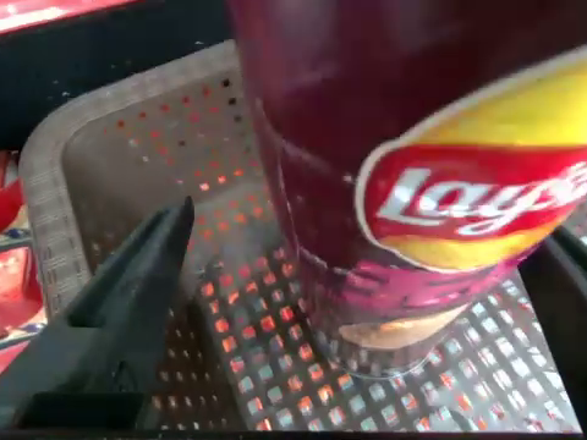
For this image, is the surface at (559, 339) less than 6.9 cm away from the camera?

no

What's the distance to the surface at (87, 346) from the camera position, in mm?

Roughly 71 mm from the viewpoint.

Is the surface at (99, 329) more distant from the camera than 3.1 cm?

yes

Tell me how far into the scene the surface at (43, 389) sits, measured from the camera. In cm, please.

About 6.4 cm.

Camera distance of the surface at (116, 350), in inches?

That's 2.9 in.

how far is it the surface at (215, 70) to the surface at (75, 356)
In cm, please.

They're about 14.8 cm apart.

